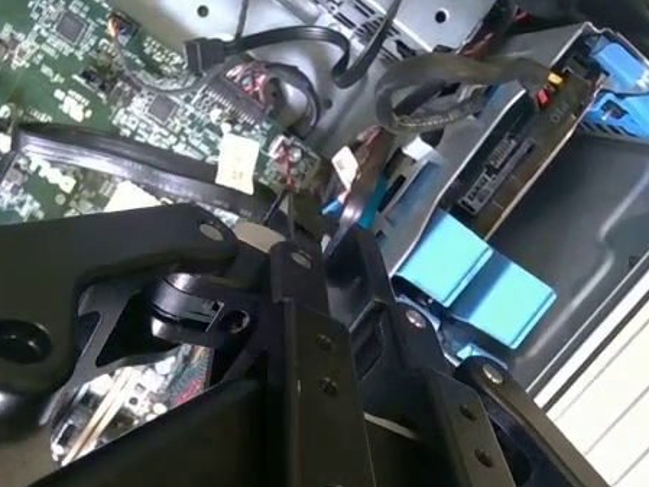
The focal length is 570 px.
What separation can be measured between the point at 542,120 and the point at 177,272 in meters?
0.135

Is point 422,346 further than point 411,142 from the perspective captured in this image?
No

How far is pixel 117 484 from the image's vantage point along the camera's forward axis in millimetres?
61

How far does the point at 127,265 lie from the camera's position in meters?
0.089

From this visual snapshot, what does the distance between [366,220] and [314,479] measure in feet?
0.597

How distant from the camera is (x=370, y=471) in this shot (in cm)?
7.1

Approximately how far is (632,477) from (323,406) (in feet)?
1.457

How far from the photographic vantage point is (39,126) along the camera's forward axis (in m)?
0.168

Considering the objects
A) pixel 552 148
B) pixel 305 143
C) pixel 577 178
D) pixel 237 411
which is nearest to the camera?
pixel 237 411

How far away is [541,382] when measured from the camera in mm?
205

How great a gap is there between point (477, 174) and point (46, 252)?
0.494 feet

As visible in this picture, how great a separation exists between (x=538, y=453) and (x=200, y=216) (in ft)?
0.249

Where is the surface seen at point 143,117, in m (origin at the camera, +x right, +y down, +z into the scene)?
(-0.096, -0.067, 0.301)

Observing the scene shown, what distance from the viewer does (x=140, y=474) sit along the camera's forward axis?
63 millimetres

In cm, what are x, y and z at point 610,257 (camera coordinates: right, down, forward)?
(10.7, 0.6, 21.7)

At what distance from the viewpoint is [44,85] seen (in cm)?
29.2

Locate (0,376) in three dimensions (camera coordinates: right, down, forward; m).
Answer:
(-0.036, 0.015, 0.061)

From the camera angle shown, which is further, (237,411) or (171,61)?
(171,61)

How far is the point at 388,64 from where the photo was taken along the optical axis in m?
0.317

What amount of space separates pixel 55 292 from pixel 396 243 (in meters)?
0.149

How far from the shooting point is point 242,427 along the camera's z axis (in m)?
0.078

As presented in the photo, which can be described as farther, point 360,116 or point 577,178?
point 360,116

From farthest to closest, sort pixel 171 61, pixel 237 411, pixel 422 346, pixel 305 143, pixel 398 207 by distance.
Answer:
pixel 305 143 > pixel 171 61 > pixel 398 207 > pixel 422 346 > pixel 237 411
